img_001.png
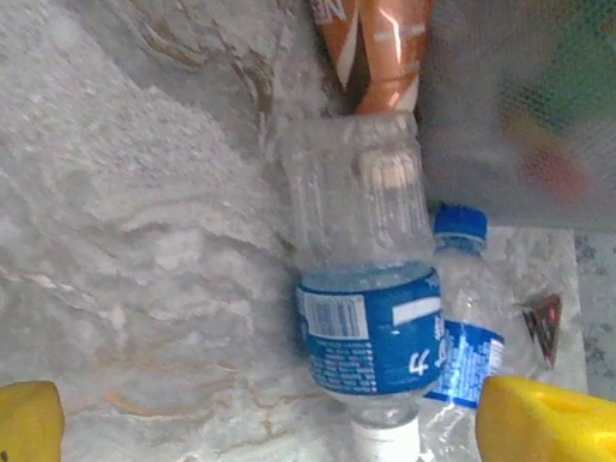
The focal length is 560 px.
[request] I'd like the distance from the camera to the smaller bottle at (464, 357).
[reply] around 11.6in
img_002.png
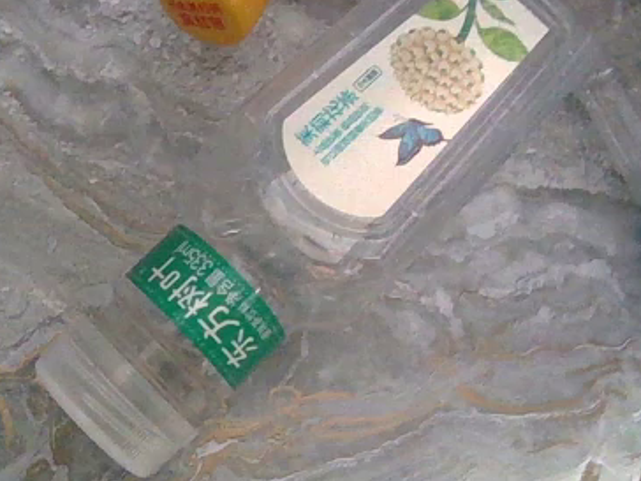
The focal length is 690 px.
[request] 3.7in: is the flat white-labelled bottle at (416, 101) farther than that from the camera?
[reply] yes
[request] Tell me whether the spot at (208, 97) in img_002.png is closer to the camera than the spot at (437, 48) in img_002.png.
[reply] no
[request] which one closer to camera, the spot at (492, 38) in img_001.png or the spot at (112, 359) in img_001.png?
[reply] the spot at (112, 359) in img_001.png
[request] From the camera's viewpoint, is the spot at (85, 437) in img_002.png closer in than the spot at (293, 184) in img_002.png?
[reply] no
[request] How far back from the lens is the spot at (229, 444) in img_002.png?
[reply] around 7.5in
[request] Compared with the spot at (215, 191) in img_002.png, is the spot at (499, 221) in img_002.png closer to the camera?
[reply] no
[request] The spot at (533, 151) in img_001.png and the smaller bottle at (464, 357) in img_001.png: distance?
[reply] around 4.3in
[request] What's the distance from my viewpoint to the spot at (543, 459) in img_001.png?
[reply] around 3.0in
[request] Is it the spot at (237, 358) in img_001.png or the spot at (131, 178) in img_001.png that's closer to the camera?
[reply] the spot at (131, 178) in img_001.png
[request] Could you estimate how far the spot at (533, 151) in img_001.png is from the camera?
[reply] around 11.3in
